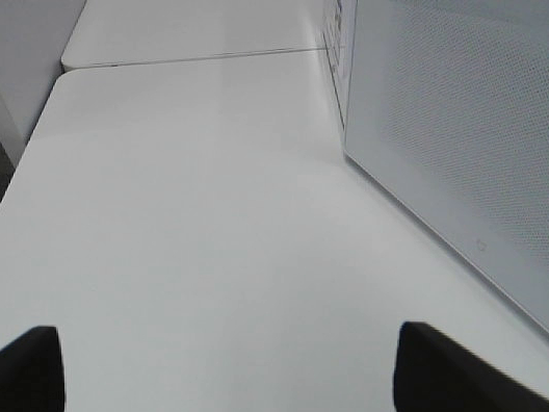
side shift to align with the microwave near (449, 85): 0.158 metres right
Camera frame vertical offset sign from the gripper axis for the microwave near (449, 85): up
